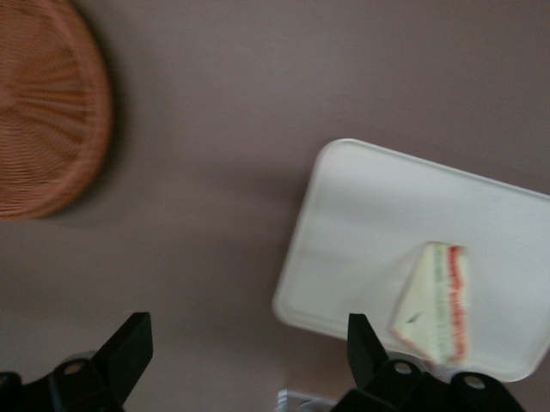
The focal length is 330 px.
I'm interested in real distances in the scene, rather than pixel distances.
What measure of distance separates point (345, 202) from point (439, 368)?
277 mm

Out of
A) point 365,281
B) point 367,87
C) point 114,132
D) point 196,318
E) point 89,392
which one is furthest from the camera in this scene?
point 196,318

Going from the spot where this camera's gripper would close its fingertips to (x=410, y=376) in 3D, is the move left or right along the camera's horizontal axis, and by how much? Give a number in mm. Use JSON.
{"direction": "right", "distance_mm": 52}

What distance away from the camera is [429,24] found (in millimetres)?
361

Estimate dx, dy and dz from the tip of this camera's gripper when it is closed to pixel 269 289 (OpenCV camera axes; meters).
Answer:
(0.001, 0.058, 0.303)

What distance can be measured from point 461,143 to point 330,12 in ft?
0.704

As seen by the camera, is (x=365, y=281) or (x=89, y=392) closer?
(x=89, y=392)

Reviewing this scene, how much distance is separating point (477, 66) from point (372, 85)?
4.56 inches

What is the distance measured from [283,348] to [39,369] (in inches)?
15.43

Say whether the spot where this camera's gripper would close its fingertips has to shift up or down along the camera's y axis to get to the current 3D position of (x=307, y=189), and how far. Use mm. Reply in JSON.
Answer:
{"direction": "up", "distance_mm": 79}

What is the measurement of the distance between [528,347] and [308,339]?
305 millimetres

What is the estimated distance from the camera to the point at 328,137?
402 millimetres

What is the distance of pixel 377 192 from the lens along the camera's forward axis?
417mm

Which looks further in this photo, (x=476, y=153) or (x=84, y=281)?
(x=84, y=281)

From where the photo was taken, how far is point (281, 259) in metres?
0.452

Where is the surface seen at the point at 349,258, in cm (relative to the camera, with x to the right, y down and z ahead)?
(9.6, 6.4, 44.5)

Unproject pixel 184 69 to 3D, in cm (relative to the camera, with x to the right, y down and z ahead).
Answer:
(-10.9, -16.6, 38.9)

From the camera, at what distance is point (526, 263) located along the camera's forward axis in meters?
0.429

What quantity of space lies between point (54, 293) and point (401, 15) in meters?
0.585

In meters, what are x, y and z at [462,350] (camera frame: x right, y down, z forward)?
(0.251, 0.190, 0.448)

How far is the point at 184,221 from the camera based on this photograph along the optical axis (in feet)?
1.457

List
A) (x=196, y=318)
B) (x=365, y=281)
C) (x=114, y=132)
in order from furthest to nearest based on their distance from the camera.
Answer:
(x=196, y=318), (x=365, y=281), (x=114, y=132)

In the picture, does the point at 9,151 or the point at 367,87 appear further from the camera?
the point at 9,151

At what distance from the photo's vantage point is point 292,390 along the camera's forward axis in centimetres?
51.4

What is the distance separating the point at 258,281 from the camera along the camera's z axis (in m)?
0.463

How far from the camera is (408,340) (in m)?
0.472

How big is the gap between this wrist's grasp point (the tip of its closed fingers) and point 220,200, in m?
0.284
